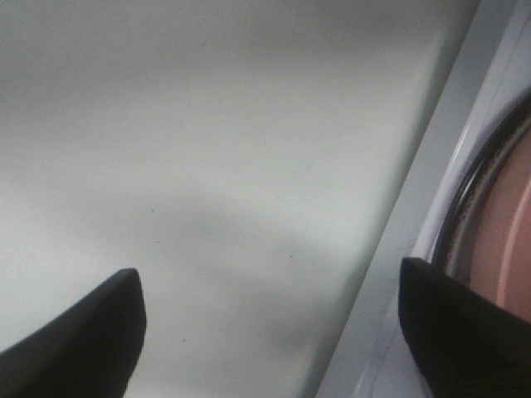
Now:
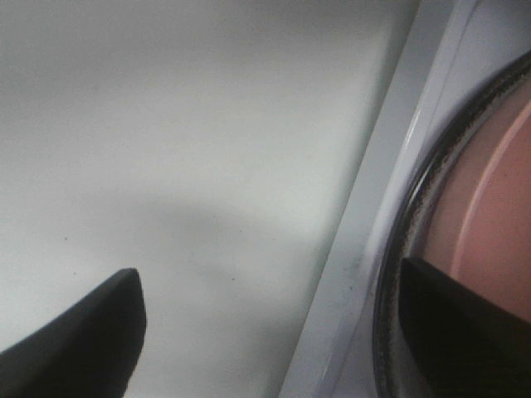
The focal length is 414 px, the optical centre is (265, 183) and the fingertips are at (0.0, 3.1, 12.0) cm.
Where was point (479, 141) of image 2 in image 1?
out of view
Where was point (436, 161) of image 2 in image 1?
[489, 156]
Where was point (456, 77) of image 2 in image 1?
[510, 79]
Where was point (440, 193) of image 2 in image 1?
[488, 194]
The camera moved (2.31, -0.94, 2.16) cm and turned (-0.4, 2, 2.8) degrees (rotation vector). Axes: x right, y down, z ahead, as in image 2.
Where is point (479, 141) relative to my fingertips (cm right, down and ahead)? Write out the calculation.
Same point in image 1: out of view, so can't triangulate
Depth by eye ≈ 14.6 cm
Right of the camera = (x - centre x) × depth / focal length = (479 - 265) × 14.6 / 414 = 7.5 cm
Down from the camera = (y - centre y) × depth / focal length = (141 - 183) × 14.6 / 414 = -1.5 cm
Offset = (right, down, depth) - fingertips = (7.5, -1.5, 14.6) - (0.0, 3.1, 12.0) = (7.5, -4.6, 2.6) cm
If I closed now, would that point be between the fingertips? no
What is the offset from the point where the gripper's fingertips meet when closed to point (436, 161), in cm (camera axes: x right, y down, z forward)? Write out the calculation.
Same point in image 1: (489, 156)
Lens distortion: small
With the camera's turn undone = (489, 156) rotated by (0.4, -2, -2.8) degrees = (469, 143)
Shift in x = 469 - 436 = 33 px
Pixels from centre = 469 - 265 = 204 px
Depth = (focal length × move right - pixels from centre × move ahead) / shift = (414 × 2.31 - 204 × 2.16) / 33 = (956.34 - 440.64) / 33 = 515.7 / 33 = 15.6 cm
Right of the camera = (x - centre x) × depth / focal length = (436 - 265) × 15.6 / 414 = 6.4 cm
Down from the camera = (y - centre y) × depth / focal length = (161 - 183) × 15.6 / 414 = -0.8 cm
Offset = (right, down, depth) - fingertips = (6.4, -0.8, 15.6) - (0.0, 3.1, 12.0) = (6.4, -3.9, 3.6) cm
If I closed now, would that point be between the fingertips? no
